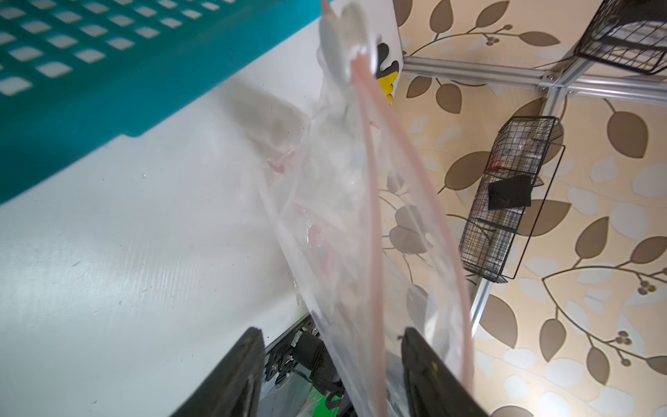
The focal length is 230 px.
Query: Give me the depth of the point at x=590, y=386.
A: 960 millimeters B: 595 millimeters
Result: B
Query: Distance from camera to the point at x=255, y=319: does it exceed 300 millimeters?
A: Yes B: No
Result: A
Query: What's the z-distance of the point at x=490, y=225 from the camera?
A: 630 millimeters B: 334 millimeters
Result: A
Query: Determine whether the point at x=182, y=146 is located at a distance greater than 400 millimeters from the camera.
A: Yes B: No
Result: B
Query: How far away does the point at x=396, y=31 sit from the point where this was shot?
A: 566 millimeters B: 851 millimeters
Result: A
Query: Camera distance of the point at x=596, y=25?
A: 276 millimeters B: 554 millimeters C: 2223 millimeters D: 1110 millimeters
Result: A
